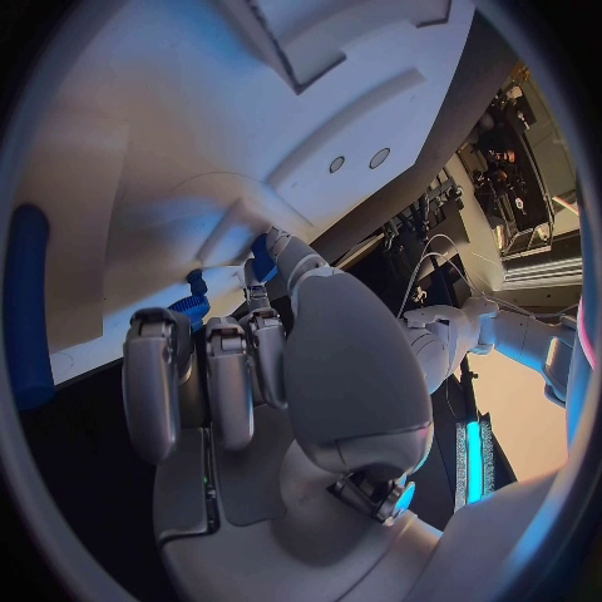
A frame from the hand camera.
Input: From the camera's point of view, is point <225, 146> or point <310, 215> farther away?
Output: point <310, 215>
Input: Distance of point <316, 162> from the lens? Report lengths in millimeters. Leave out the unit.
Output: 89
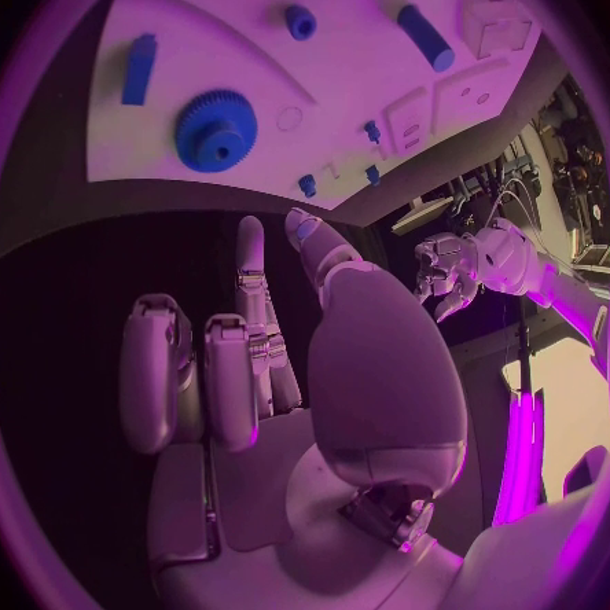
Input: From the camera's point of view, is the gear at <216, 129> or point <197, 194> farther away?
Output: point <197, 194>
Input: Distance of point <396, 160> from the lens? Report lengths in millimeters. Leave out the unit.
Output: 264
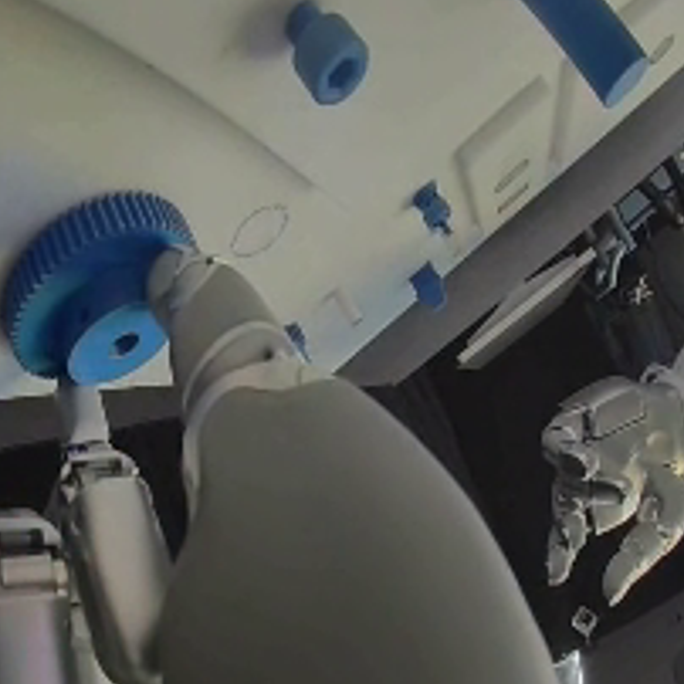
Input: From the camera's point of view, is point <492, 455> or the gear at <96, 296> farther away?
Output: point <492, 455>
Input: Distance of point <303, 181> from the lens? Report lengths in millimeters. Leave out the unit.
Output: 163
